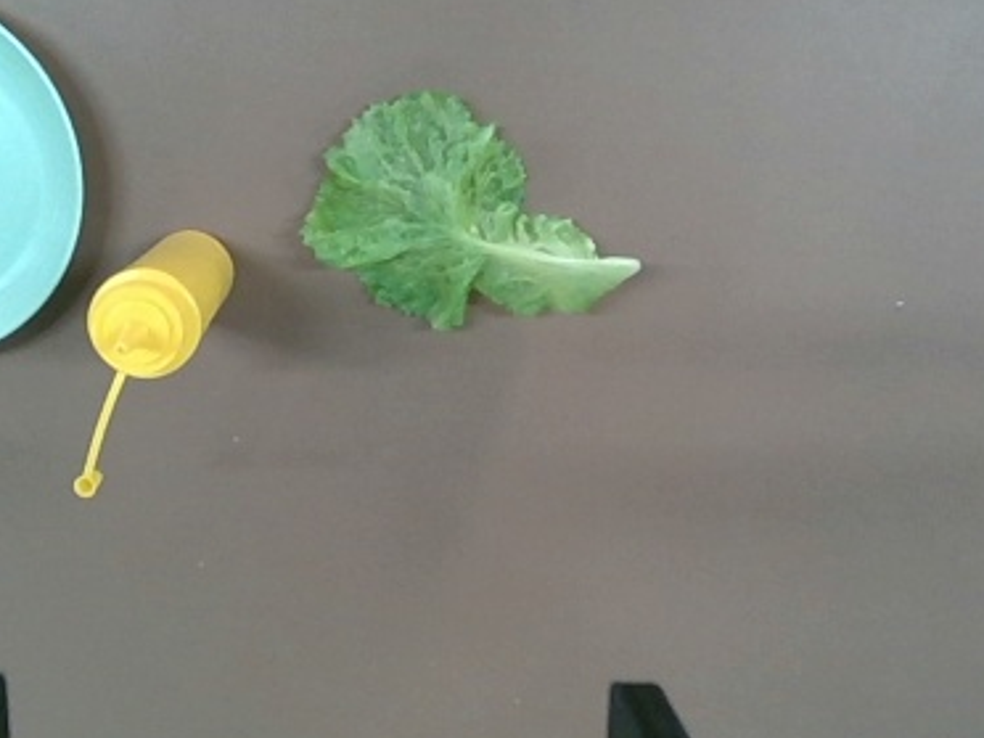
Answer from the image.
[request] A vertical partition drawn in the image halfway between the yellow squeeze bottle near [152, 313] and the green lettuce leaf splits the picture in two. Which part holds the yellow squeeze bottle near [152, 313]: left or right?
[reply] Left
[request] Shove the yellow squeeze bottle near [152, 313] toward the green lettuce leaf: does it go left or right in this picture?
[reply] Right
